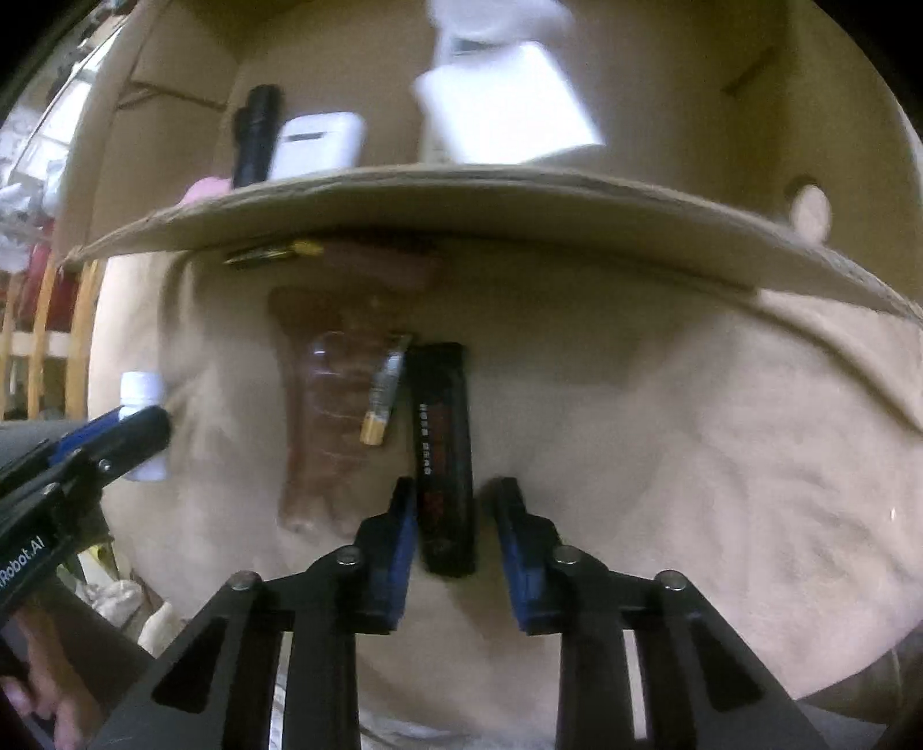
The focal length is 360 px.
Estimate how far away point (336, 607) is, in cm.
6.1
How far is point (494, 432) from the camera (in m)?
0.116
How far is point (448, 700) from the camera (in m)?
0.119
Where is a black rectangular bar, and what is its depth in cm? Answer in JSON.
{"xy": [445, 439], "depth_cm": 11.0}
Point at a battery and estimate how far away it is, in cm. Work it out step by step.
Location: (382, 404)
Edges: (368, 445), (398, 335)
Apparent span = √((398 - 368)² + (445 - 335)²) = 114 px
Real span ≈ 4.1 cm
Depth = focal length · real span / apparent span = 360 · 4.1 / 114 = 12.9 cm
